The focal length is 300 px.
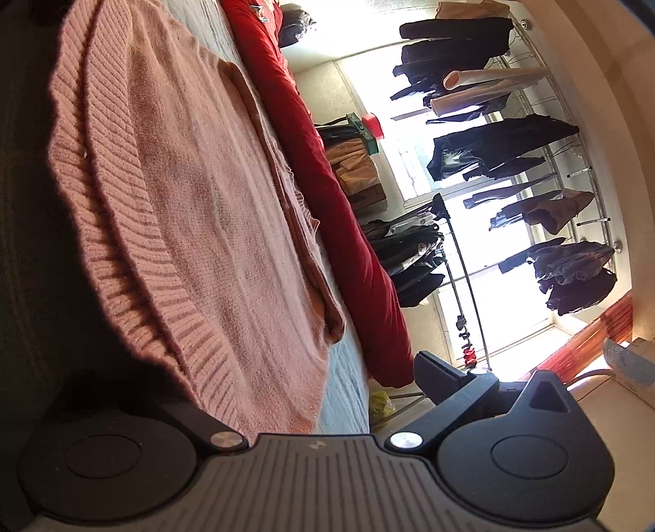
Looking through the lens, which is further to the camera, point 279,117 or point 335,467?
point 279,117

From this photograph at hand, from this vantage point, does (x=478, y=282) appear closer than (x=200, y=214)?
No

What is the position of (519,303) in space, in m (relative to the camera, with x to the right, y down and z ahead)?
(1.949, 0.208, 2.464)

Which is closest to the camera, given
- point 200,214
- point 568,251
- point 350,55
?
point 200,214

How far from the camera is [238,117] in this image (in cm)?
34.5

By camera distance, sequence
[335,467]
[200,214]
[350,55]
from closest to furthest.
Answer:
[335,467], [200,214], [350,55]

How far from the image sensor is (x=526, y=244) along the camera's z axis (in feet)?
7.774

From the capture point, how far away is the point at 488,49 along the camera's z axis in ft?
4.970

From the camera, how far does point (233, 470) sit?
46 millimetres

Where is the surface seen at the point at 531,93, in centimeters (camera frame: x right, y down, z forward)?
(174.4, -153.3, 166.1)

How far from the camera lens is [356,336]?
80.8cm

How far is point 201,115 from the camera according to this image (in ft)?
0.733

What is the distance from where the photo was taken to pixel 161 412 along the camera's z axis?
0.064 meters

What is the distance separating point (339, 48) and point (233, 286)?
2908 millimetres

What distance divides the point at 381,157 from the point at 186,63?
2415 mm

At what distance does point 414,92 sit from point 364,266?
6.967ft

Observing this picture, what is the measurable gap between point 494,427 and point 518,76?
2186 mm

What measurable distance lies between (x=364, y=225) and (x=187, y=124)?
199.1cm

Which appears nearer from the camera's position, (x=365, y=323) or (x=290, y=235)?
(x=290, y=235)

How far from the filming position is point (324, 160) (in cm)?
84.7

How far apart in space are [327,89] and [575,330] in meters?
3.174

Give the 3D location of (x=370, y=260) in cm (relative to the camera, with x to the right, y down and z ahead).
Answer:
(15.9, -6.1, 89.8)

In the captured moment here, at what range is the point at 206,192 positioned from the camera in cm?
19.9
